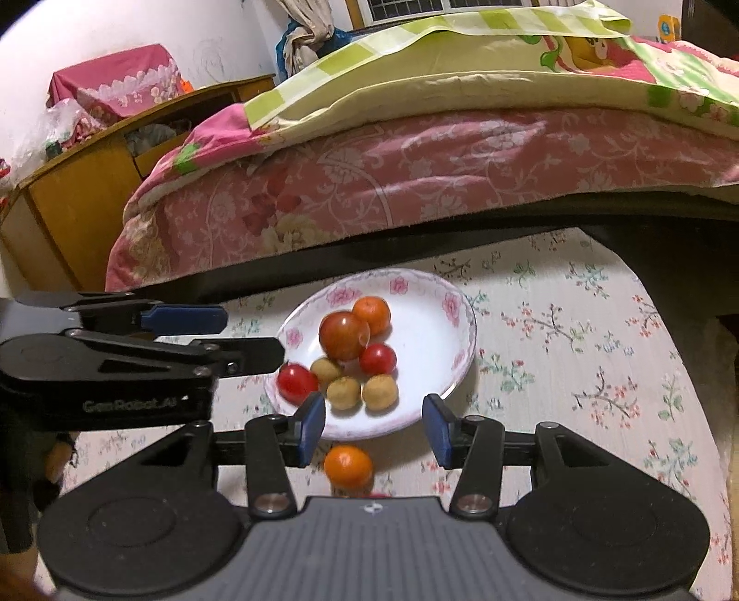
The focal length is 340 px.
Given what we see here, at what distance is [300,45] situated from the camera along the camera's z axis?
1.804 meters

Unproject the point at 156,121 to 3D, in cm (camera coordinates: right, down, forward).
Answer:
(-71.1, -64.9, 80.4)

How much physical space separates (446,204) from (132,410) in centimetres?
30.3

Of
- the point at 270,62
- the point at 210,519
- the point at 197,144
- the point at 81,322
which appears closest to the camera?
the point at 210,519

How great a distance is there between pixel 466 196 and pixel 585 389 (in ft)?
0.656

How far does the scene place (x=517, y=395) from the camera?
236 mm

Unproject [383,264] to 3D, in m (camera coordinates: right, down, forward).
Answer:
(0.008, -0.062, 0.369)

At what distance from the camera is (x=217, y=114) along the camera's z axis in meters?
0.338

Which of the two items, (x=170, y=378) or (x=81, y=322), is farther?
(x=81, y=322)

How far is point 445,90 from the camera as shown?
0.864 ft

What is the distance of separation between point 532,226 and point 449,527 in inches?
12.80

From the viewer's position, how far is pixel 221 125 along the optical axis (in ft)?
1.082

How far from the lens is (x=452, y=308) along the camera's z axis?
0.933 feet

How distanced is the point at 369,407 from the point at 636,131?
1.185 ft

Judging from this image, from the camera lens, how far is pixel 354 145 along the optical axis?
0.307 m

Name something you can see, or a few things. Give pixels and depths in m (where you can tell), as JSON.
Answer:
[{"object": "white floral plate", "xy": [430, 324], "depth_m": 0.299}, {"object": "wooden cabinet", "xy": [69, 194]}, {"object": "loose orange", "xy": [348, 466], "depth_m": 0.206}, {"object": "large tomato", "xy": [343, 335], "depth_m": 0.266}]

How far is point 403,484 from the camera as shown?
21.4cm

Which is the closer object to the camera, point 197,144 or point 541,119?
point 541,119
